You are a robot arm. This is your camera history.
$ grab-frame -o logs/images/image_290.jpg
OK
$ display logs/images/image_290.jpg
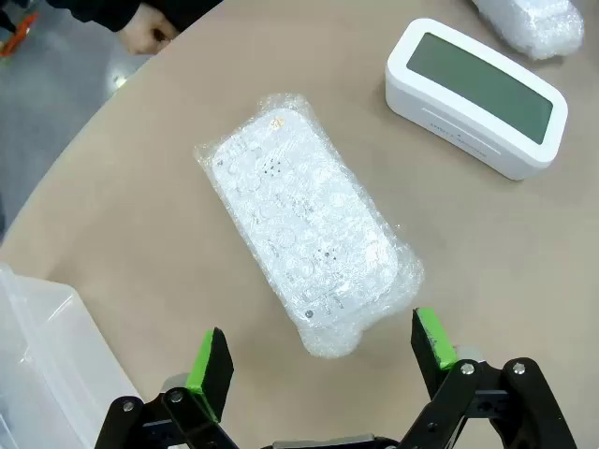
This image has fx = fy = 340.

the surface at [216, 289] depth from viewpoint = 25.9 cm
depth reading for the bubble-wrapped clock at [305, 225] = 19.8 cm
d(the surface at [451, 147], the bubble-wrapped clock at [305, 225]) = 13.5 cm
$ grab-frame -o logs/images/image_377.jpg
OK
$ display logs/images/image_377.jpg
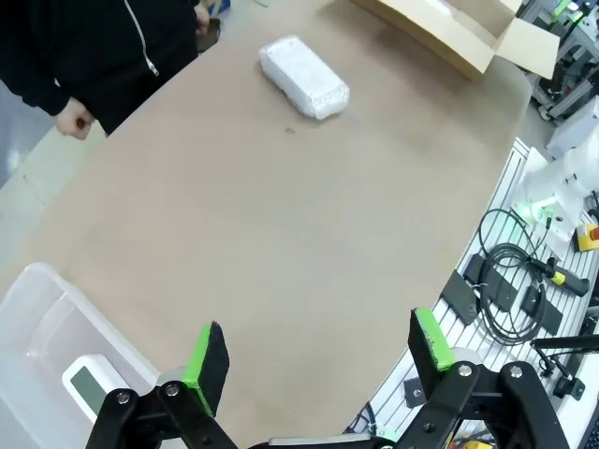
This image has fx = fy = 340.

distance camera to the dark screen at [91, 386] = 36.4 cm
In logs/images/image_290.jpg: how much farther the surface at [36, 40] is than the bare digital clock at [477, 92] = 147.5 cm
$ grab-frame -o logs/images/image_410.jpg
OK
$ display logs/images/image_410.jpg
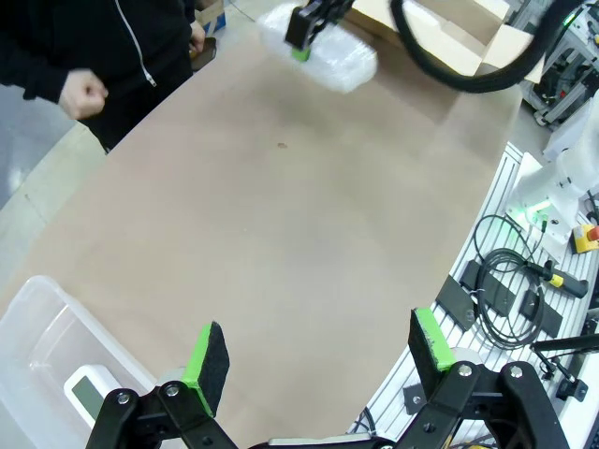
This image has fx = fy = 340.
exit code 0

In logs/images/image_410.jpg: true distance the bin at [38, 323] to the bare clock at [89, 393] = 14.2 cm
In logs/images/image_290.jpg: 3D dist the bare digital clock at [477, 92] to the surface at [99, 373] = 35.4 cm
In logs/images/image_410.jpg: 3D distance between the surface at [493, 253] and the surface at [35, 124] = 227.0 cm
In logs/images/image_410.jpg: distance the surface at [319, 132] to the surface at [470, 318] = 49.1 cm
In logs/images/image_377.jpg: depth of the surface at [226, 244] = 49.0 cm
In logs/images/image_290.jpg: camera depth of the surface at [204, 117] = 27.9 cm
